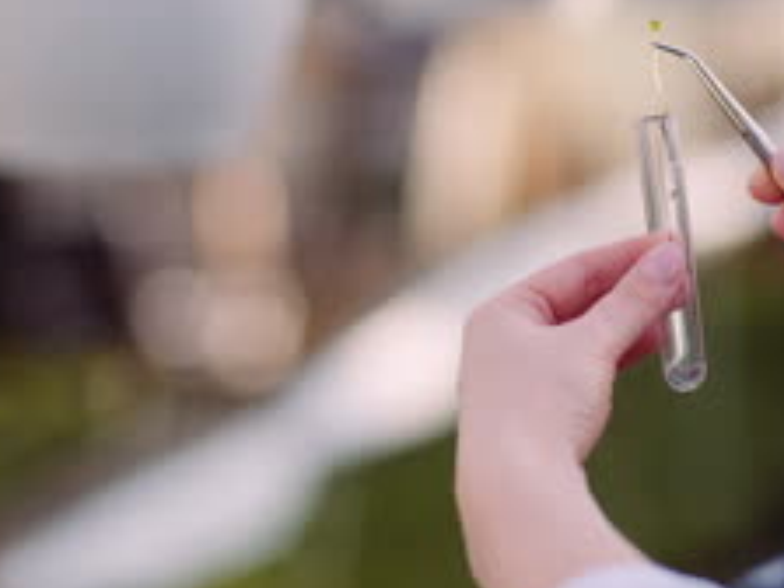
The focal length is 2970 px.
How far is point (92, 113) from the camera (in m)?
1.640
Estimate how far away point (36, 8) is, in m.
1.617
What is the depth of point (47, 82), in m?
1.630
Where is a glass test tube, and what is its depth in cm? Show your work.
Pixel: (677, 225)
Opposite edges: (656, 117), (691, 390)
Size in pixels = √((691 - 656)² + (390 - 117)²) = 275 px
Actual size ≈ 11.5 cm
Depth = focal length · actual size / size in pixels = 2970 · 11.5 / 275 = 124.2 cm
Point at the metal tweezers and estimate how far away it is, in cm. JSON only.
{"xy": [768, 159], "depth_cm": 123.7}
